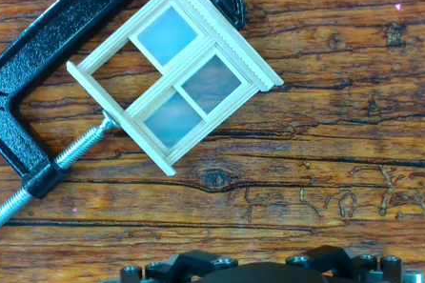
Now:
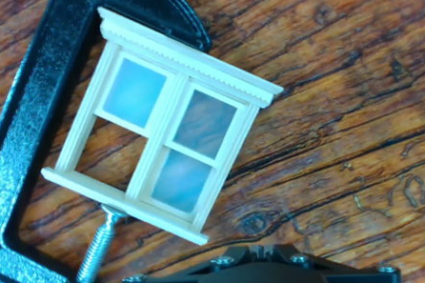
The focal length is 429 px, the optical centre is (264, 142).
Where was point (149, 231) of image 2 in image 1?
[129, 148]
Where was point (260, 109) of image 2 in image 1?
[259, 91]
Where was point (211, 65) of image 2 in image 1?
[236, 41]
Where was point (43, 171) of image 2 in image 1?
[68, 63]
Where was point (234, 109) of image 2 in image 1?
[239, 82]
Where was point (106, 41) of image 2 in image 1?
out of view
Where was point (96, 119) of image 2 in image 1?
[127, 43]
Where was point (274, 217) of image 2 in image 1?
[233, 180]
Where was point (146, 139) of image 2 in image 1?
[160, 76]
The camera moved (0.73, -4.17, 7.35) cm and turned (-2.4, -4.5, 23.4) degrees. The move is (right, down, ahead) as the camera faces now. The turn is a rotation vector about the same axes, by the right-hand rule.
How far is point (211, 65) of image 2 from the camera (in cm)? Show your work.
Match in image 1: (236, 41)
Lens distortion: small
Without the rotation = (236, 41) rotated by (2.4, 4.5, -23.4) degrees = (227, 36)
Parallax in y = 36 - 65 = -29 px
Pixels from centre = 36 - 142 = -106 px
Depth = (focal length · move down - pixels from centre · move ahead) / parallax = (429 · (-4.17) - (-106) · 7.35) / (-29) = (-1788.93 - (-779.1)) / (-29) = -1009.83 / (-29) = 34.8 cm
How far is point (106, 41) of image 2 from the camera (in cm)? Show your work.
Match in image 1: out of view, so can't triangulate
Depth by eye ≈ 37.2 cm
